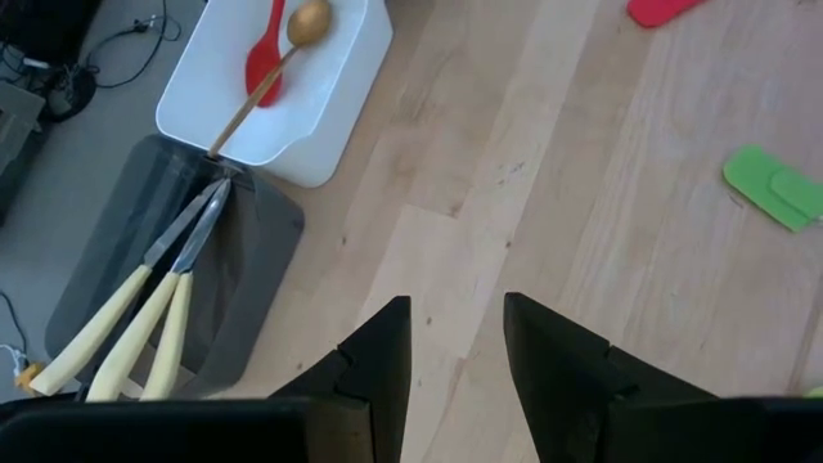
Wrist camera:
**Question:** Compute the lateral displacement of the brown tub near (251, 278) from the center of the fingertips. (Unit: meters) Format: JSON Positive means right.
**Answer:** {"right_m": -0.138}

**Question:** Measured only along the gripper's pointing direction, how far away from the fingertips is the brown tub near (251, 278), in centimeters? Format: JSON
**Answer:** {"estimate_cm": 19.5}

